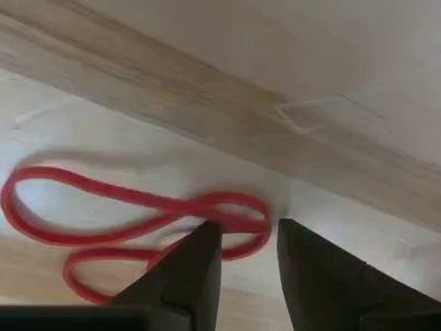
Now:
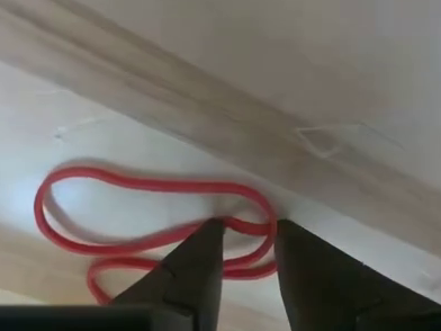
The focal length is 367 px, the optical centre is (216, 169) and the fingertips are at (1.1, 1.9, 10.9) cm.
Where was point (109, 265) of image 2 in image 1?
[88, 257]
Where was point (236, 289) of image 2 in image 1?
[227, 273]
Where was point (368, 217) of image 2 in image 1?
[351, 192]
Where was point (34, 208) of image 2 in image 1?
[0, 206]
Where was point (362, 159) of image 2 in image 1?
[346, 134]
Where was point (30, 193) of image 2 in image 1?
out of view
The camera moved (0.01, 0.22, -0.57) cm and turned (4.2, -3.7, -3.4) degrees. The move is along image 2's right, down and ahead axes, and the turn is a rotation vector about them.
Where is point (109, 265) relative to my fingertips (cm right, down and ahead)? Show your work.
Same point in image 1: (88, 257)
Lens distortion: small
Without the rotation = (88, 257) rotated by (-4.2, 3.7, 3.4) degrees = (106, 277)
Parallax in y = 277 - 265 = 12 px
Pixels from centre = 277 - 169 = 108 px
Depth = (focal length * move down - pixels from centre * move ahead) / parallax = (367 * 0.22 - 108 * (-0.57)) / 12 = (80.74 - (-61.56)) / 12 = 142.3 / 12 = 11.9 cm
Right of the camera = (x - centre x) * depth / focal length = (109 - 216) * 11.9 / 367 = -3.5 cm
Down from the camera = (y - centre y) * depth / focal length = (265 - 169) * 11.9 / 367 = 3.1 cm
From the fingertips = (right, down, depth) - fingertips = (-3.5, 3.1, 11.9) - (1.1, 1.9, 10.9) = (-4.6, 1.2, 1.0) cm
Would closing now pinch that exact spot? maybe
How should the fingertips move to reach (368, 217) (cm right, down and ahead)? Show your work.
Same point in image 1: (351, 192)
Lens distortion: small
Without the rotation = (351, 192) rotated by (-4.2, 3.7, 3.4) degrees = (377, 229)
Parallax in y = 229 - 217 = 12 px
Pixels from centre = 229 - 169 = 60 px
Depth = (focal length * move down - pixels from centre * move ahead) / parallax = (367 * 0.22 - 60 * (-0.57)) / 12 = (80.74 - (-34.2)) / 12 = 114.94 / 12 = 9.6 cm
Right of the camera = (x - centre x) * depth / focal length = (368 - 216) * 9.6 / 367 = 4.0 cm
Down from the camera = (y - centre y) * depth / focal length = (217 - 169) * 9.6 / 367 = 1.3 cm
From the fingertips = (right, down, depth) - fingertips = (4.0, 1.3, 9.6) - (1.1, 1.9, 10.9) = (2.9, -0.6, -1.3) cm
Would closing now pinch that exact spot? maybe
